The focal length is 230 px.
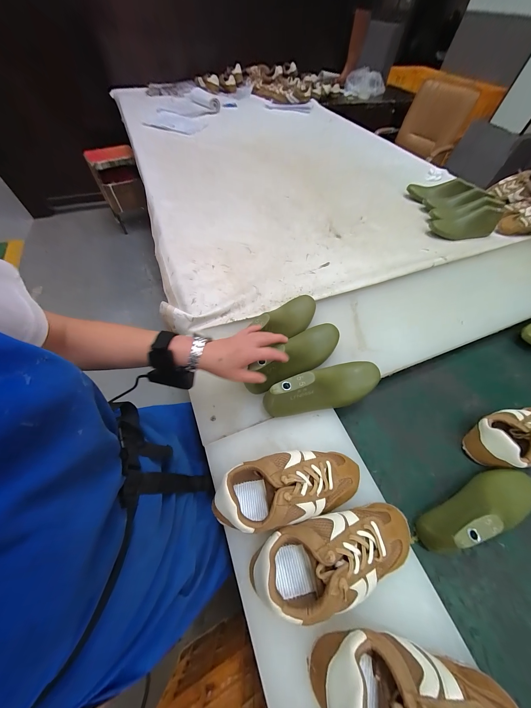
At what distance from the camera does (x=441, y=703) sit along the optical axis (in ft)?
0.753

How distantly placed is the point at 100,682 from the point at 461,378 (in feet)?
2.477

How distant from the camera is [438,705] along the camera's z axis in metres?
0.228

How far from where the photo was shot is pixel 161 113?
3.933ft

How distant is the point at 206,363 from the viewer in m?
0.337

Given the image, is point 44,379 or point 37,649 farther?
point 44,379

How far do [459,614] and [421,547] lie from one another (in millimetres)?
76

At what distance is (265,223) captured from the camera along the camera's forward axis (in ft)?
2.408

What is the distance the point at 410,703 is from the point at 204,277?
73.6 cm

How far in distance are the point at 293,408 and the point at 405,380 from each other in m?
0.304

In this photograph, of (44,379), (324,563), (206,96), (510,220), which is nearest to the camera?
(44,379)

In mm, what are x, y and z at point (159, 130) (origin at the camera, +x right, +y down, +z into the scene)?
(-515, -1086, 1104)

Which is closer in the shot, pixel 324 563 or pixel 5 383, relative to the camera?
pixel 5 383

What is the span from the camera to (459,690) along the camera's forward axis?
9.34 inches

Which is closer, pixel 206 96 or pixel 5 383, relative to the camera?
pixel 5 383

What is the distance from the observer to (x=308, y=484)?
320 mm

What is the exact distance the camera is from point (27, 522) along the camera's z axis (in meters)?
0.131

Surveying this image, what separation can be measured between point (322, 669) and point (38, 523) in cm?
33.1

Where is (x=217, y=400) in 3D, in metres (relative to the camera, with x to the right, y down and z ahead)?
(-0.090, 0.089, 0.430)

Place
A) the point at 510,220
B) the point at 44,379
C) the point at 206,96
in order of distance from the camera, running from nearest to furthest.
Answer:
1. the point at 44,379
2. the point at 510,220
3. the point at 206,96

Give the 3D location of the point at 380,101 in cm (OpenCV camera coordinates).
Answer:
(95.8, -209.4, 188.7)

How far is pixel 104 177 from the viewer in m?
1.609

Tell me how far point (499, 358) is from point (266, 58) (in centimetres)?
208.2
